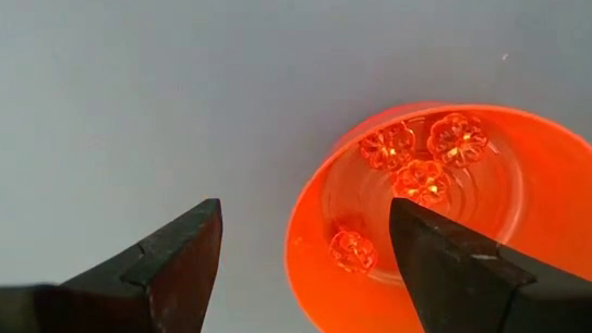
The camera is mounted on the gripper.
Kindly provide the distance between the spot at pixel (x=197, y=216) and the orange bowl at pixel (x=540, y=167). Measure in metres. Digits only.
0.137
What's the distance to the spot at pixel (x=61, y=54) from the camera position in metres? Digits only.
0.164
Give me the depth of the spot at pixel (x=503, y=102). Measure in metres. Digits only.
0.154
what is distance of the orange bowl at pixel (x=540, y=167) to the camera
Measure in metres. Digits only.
0.147
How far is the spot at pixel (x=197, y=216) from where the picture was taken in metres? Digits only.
0.086
